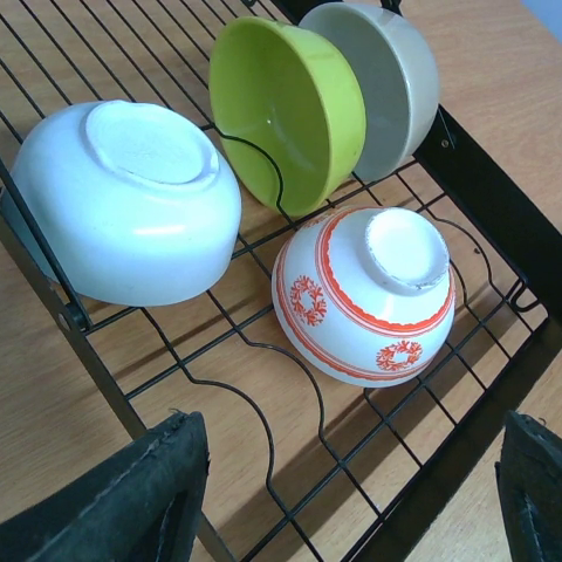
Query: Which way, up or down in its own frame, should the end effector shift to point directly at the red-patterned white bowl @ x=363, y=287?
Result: Down
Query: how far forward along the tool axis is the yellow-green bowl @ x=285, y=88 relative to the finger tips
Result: 245 millimetres
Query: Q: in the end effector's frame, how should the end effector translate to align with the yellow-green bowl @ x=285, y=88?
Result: Left 45 millimetres, then up 53 millimetres
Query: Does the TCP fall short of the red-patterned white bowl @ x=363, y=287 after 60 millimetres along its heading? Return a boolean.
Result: True
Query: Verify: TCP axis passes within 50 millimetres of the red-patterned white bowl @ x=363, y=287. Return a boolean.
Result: True
